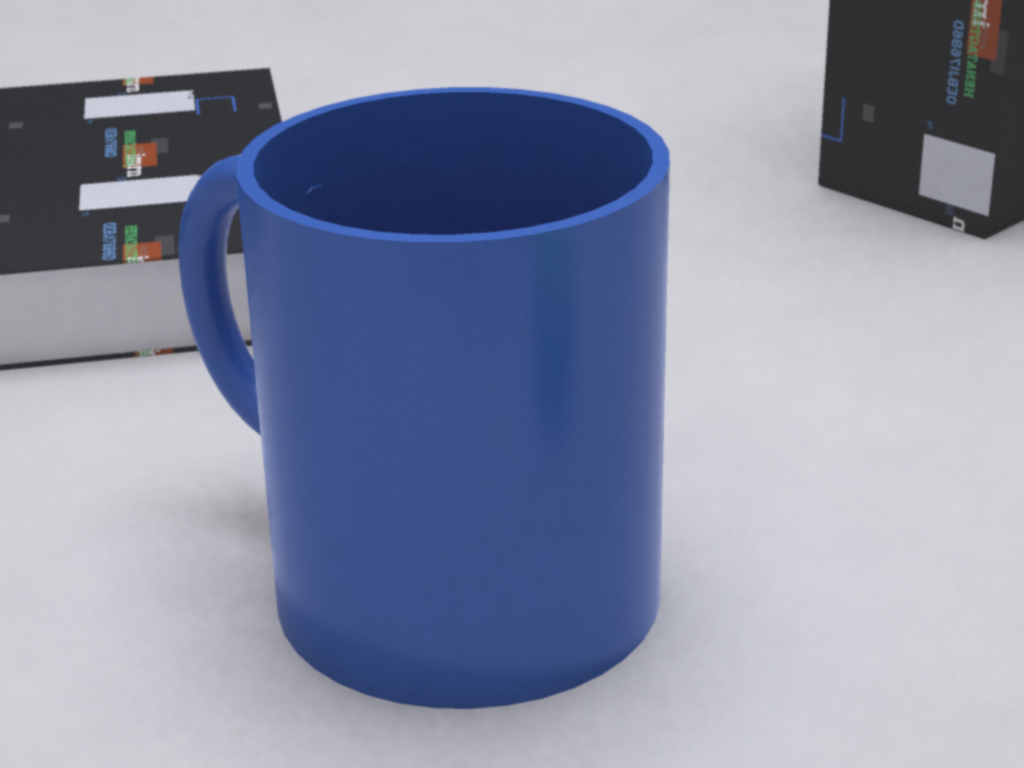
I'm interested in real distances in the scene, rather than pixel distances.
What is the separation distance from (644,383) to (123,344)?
0.19 m

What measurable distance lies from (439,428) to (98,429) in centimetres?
15.1

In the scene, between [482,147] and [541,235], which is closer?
[541,235]

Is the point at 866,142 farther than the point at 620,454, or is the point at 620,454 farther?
the point at 866,142

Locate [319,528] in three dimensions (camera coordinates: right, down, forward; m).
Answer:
(-0.035, 0.026, 0.332)

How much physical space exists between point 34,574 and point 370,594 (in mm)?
89

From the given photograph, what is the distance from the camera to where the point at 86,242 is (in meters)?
0.47

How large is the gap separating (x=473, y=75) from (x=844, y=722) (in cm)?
38.1

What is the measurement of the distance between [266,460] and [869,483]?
0.14 meters

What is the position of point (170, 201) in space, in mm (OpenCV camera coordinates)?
(-91, -49, 490)

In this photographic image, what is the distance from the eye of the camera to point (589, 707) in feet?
1.11

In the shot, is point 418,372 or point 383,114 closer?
point 418,372

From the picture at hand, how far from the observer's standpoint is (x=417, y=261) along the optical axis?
0.30 meters

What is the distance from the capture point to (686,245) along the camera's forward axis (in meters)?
0.53

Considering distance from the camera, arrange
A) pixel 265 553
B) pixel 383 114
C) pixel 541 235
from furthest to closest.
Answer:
pixel 265 553 → pixel 383 114 → pixel 541 235

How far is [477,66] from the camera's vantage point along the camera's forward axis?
0.67m

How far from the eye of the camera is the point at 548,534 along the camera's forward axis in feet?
1.07

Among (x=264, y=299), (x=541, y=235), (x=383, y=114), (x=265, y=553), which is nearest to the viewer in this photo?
(x=541, y=235)

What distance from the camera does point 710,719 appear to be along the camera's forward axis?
0.34m

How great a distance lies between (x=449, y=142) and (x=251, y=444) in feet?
0.33

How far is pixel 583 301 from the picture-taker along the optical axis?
0.31 m

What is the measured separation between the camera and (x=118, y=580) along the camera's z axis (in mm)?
379

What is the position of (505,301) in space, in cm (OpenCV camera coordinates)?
(-0.1, -1.4, 30.1)
